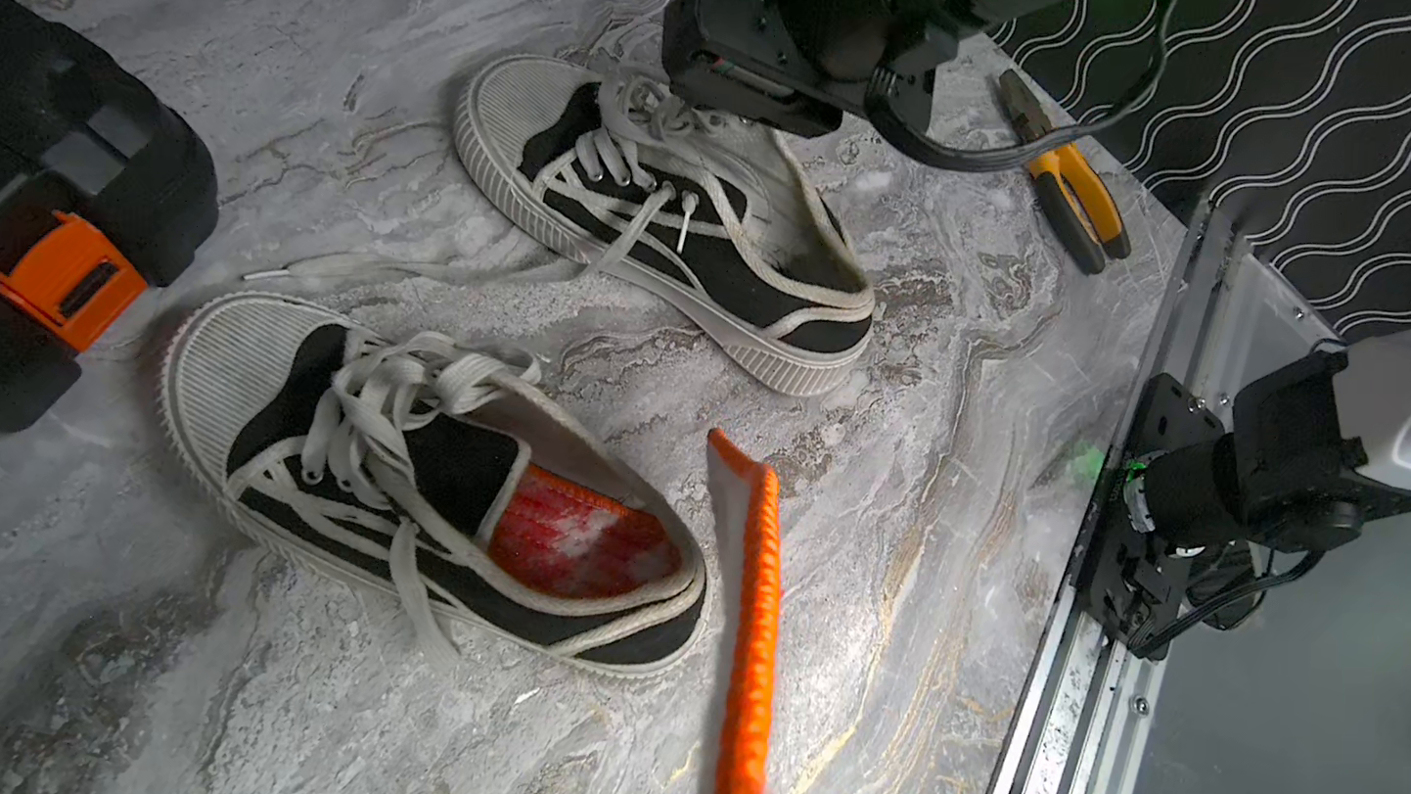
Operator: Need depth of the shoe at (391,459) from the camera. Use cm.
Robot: 23.7 cm.
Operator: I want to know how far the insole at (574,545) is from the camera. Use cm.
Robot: 27.8 cm.
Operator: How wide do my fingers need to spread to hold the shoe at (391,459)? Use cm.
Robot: 8.5 cm.
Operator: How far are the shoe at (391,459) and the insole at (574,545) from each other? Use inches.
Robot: 3.0 in.
